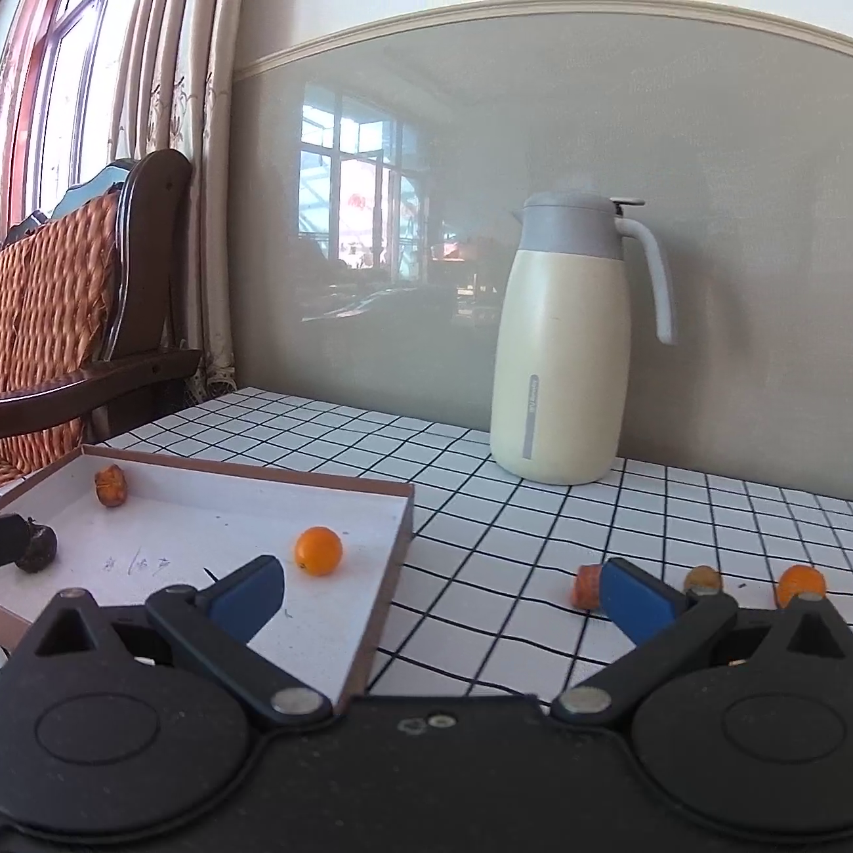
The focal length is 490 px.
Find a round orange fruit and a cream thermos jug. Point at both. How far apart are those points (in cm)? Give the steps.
Round orange fruit: pixel (317, 549), depth ≈ 30.6 cm
Cream thermos jug: pixel (561, 359), depth ≈ 41.7 cm
Offset across the image ≈ 23.3 cm
Depth offset = 41.7 - 30.6 = 11.1 cm
Straight-line distance = √(offset across the image² + depth offset²) = √(23.3² + 11.1²) = 25.8 cm
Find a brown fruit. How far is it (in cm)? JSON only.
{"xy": [110, 484], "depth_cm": 35.6}
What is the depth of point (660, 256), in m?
0.371
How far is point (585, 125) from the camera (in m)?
0.456
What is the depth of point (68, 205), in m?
0.712
